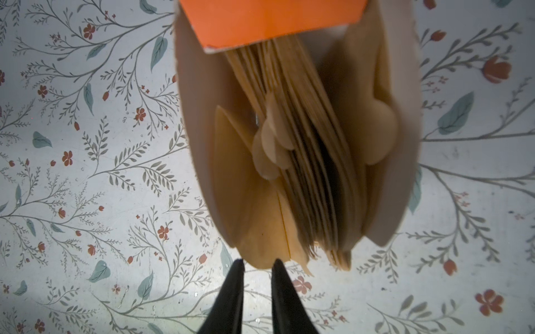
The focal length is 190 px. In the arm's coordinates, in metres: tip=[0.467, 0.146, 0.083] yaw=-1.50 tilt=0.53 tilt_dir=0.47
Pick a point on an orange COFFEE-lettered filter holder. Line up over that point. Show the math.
Orange COFFEE-lettered filter holder: at (229, 23)
Where the gripper would land: (274, 226)
Error right in the image ≈ 0.003 m
Error up in the image ≈ 0.086 m
Image right, in the arm's axes = (cos(yaw), sin(yaw)) = (cos(-1.50), sin(-1.50)) = (0.071, -0.997)
Image up, in the arm's axes = (-sin(yaw), cos(yaw)) = (0.997, 0.071)
Move = error right · image right + error up · image up = 0.003 · (0.071, -0.997) + 0.086 · (0.997, 0.071) = (0.086, 0.003) m
Goal = tip + move = (0.467, 0.146) + (0.086, 0.003) = (0.553, 0.149) m
Distance to move = √(0.086² + 0.003²) = 0.086 m
Lined up to begin with (within 0.02 m)? 0.086 ≥ 0.02, so no
